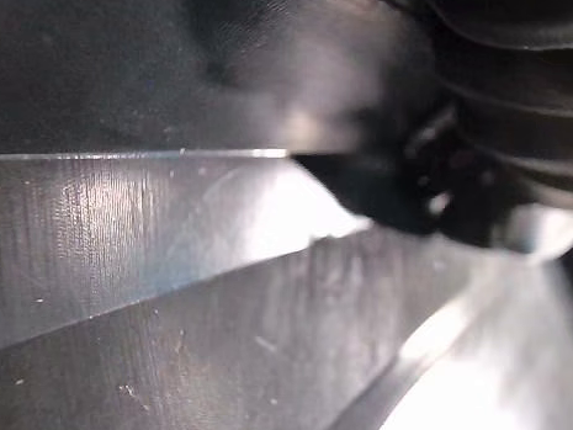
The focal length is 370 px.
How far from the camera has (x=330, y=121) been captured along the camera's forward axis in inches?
4.66

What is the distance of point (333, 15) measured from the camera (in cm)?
8.2

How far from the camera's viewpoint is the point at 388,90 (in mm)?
114

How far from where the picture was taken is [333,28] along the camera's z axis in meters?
0.086

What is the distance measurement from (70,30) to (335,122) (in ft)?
0.241

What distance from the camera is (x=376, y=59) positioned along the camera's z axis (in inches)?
3.92

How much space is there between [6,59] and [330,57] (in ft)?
0.216

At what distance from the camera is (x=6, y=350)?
0.238ft

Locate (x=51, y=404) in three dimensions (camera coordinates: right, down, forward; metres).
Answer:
(-0.047, 0.038, 0.072)

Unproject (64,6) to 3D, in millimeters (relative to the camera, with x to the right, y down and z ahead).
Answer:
(-37, -35, 66)

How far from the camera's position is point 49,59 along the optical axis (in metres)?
0.070

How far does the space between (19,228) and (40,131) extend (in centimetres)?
2.0

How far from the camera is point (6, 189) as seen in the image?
0.258ft

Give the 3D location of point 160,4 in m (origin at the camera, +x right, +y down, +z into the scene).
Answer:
(-0.023, -0.038, 0.072)

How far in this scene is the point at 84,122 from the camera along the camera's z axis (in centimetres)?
8.1

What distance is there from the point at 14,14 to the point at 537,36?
0.269 feet
